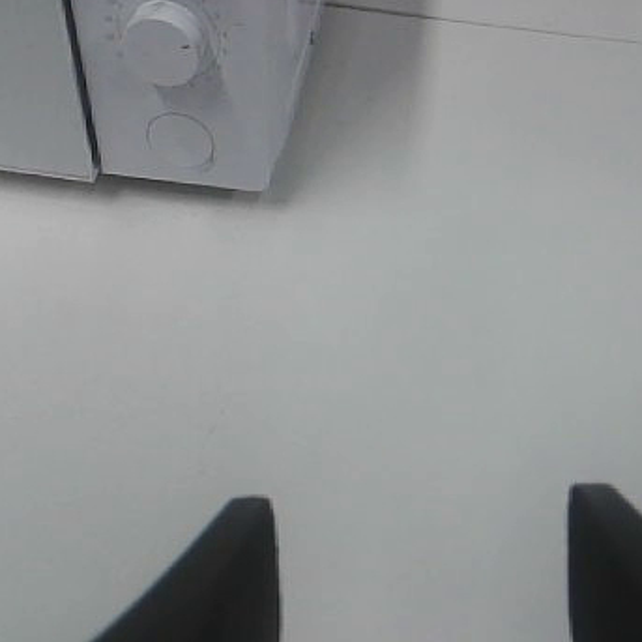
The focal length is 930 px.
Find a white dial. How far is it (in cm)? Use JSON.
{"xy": [163, 34], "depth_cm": 43.0}
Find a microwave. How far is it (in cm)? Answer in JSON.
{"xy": [72, 36], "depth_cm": 46.0}
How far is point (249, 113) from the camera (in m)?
0.48
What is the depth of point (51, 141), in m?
0.50
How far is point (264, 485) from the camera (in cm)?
40.7
